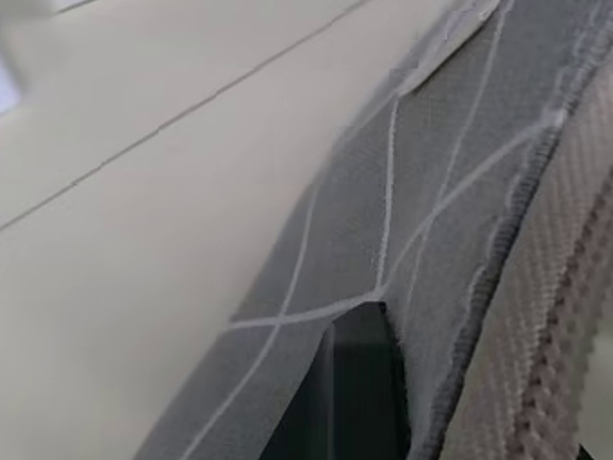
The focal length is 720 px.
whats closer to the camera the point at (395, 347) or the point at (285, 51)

the point at (395, 347)

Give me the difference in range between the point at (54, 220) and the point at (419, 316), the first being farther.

~17.2 cm

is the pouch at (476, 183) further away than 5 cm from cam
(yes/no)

yes

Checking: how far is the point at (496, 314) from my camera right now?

~6.2 cm

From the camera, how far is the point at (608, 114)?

~6.8 cm

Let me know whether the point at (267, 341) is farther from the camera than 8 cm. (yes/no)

yes

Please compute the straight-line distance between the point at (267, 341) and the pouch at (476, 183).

~6.9 cm

